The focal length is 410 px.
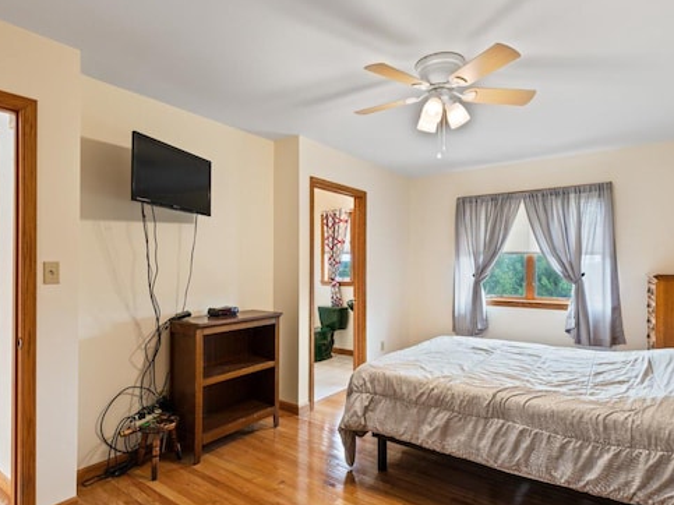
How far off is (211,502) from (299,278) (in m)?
1.83

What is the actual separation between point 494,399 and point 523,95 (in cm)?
162

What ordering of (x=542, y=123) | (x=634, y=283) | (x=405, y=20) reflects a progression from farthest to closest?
1. (x=634, y=283)
2. (x=542, y=123)
3. (x=405, y=20)

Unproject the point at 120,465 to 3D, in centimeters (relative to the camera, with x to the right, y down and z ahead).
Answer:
(-138, 136, 255)

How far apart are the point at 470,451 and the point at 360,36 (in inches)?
86.6

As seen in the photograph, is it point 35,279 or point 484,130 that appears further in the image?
point 484,130

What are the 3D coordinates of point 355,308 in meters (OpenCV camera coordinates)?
(0.20, 0.64, 4.56)

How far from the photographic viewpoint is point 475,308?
15.5 feet

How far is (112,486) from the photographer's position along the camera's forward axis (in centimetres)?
236

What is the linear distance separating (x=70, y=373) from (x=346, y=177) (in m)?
2.95

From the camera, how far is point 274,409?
3259 mm

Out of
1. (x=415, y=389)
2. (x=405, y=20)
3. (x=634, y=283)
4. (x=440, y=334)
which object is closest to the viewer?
(x=405, y=20)

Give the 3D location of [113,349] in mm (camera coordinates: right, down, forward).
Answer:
(-1441, 626, 2594)

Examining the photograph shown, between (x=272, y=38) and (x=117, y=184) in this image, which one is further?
(x=117, y=184)

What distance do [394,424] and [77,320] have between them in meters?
1.86

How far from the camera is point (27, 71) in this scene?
6.50ft

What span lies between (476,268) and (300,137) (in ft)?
8.29

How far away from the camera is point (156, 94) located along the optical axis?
108 inches

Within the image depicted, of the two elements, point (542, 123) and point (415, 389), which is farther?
point (542, 123)

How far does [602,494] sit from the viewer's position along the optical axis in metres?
1.82

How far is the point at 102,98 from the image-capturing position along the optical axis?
2570 mm

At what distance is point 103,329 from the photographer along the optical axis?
100 inches

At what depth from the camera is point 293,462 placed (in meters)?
2.69
